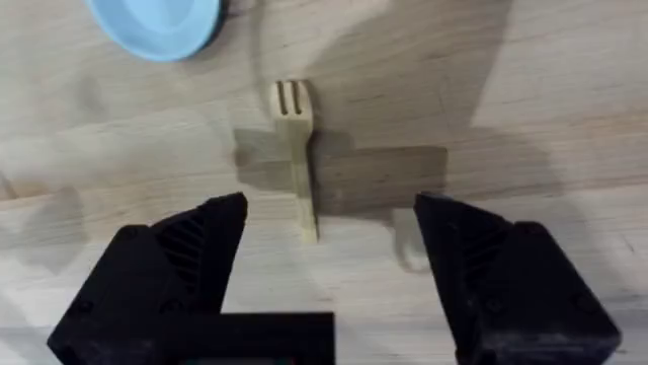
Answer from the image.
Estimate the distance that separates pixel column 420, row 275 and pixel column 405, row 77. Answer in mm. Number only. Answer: 140
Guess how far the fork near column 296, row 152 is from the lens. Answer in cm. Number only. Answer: 23.5
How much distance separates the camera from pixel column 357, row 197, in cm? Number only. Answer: 24.4
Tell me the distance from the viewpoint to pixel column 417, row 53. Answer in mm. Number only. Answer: 200
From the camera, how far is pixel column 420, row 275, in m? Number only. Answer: 0.264
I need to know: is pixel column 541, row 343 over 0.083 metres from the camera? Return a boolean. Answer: true
